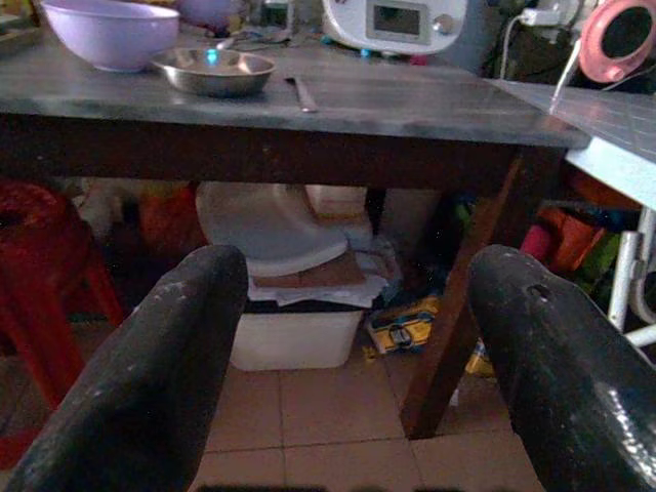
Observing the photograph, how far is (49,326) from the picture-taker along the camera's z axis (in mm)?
629

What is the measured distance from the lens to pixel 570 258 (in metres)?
1.081

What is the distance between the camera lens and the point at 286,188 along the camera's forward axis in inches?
44.70

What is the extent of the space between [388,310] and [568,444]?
3.435ft

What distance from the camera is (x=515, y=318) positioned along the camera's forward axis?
0.079 m

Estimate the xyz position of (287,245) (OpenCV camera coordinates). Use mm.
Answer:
(-99, 1, 945)

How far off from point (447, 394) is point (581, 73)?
68.6 cm

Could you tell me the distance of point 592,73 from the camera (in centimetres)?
78.2

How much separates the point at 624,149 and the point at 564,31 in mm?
529

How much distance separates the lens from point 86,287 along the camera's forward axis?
2.906 feet

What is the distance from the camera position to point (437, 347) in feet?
2.520

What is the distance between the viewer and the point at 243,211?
1.017 meters

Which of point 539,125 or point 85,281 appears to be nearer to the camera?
point 539,125

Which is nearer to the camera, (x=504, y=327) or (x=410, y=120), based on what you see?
(x=504, y=327)

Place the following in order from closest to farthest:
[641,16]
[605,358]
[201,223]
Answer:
[605,358] → [641,16] → [201,223]

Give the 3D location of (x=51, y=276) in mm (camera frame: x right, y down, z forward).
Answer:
(-418, 47, 621)

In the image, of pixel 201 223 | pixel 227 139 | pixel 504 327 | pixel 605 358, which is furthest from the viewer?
pixel 201 223

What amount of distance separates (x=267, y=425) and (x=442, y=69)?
0.788 metres

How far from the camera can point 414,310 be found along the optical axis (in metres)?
1.083

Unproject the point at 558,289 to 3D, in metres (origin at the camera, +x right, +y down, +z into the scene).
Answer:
(0.041, 0.008, 0.075)

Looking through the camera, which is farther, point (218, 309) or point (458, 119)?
point (458, 119)

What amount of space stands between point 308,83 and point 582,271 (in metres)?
0.933
